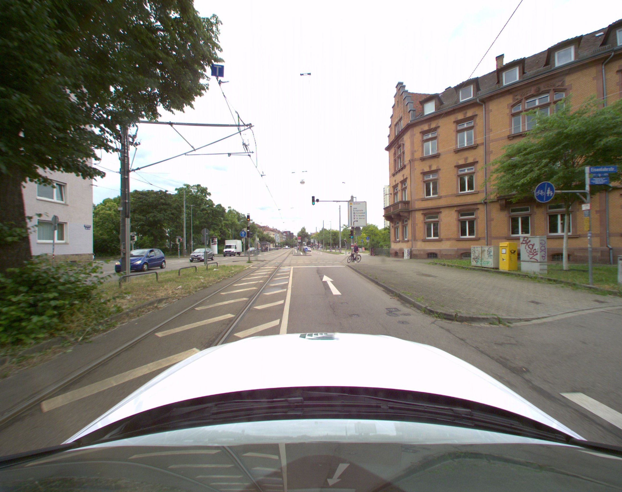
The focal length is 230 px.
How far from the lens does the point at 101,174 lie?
4910 millimetres

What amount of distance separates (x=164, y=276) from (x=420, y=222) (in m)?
20.0

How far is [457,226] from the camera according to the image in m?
19.5

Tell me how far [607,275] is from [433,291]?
20.5 feet

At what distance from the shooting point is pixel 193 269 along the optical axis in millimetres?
14244

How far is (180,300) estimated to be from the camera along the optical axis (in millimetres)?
6496

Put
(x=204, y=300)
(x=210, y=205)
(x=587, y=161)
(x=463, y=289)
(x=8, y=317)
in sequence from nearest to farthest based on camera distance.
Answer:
1. (x=8, y=317)
2. (x=204, y=300)
3. (x=463, y=289)
4. (x=587, y=161)
5. (x=210, y=205)

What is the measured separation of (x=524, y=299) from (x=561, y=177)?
20.0 ft

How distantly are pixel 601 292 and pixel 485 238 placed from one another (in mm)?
13272

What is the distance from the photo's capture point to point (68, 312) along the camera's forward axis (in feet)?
12.8

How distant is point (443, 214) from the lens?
2019 centimetres

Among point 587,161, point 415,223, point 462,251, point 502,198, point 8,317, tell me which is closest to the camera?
point 8,317

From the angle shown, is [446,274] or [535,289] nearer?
[535,289]

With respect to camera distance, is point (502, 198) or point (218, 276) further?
point (502, 198)

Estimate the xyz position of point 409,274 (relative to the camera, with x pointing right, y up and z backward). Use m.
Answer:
(4.17, -1.33, -10.35)

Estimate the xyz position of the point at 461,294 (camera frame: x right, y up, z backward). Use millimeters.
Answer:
(4056, -1356, -6443)

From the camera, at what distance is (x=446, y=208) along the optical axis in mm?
20004

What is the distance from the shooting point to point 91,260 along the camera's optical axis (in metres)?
4.62

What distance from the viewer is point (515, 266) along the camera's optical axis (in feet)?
36.4

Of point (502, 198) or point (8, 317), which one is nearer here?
point (8, 317)

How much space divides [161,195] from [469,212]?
42737 mm

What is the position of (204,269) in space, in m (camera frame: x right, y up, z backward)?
(-6.81, -1.51, -14.33)

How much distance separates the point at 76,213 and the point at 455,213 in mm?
30363
